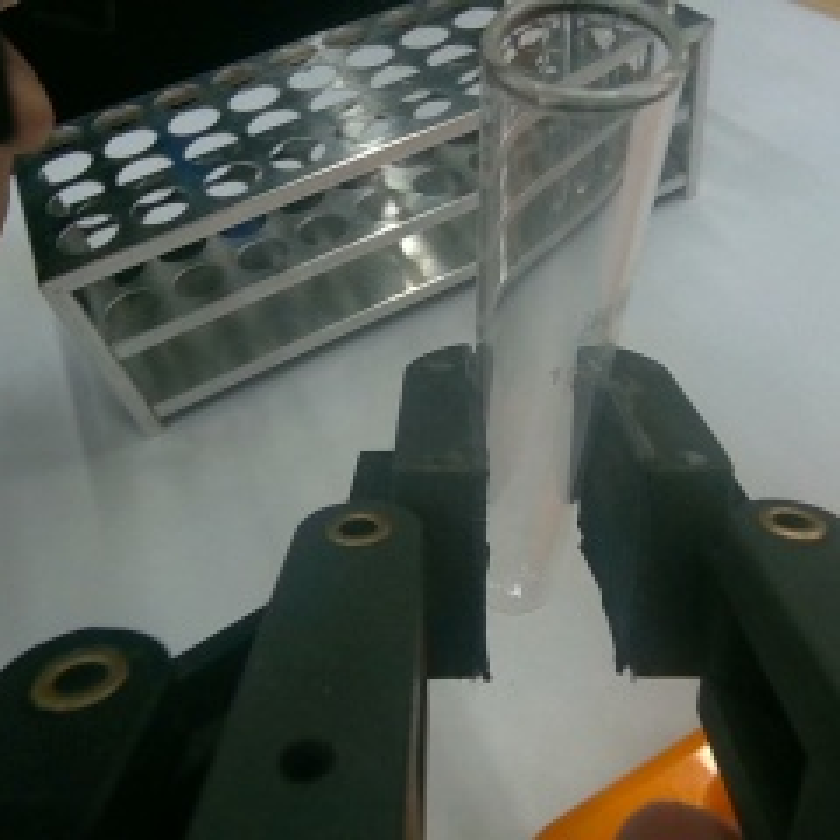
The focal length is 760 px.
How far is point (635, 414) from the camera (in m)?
0.08
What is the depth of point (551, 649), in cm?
20.3
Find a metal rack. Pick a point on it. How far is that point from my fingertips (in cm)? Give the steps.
Where the fingertips would meet: pixel (534, 464), depth ≈ 11.2 cm
Metal rack: pixel (250, 201), depth ≈ 23.5 cm
Forward = object depth - fingertip depth = 23.5 - 11.2 = 12.3 cm
Right of the fingertips ≈ -7.8 cm
Down from the fingertips ≈ -7.4 cm
Distance = √(forward² + right² + down²) = √(12.3² + (-7.8)² + (-7.4)²) = 16.3 cm
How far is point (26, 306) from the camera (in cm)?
33.6
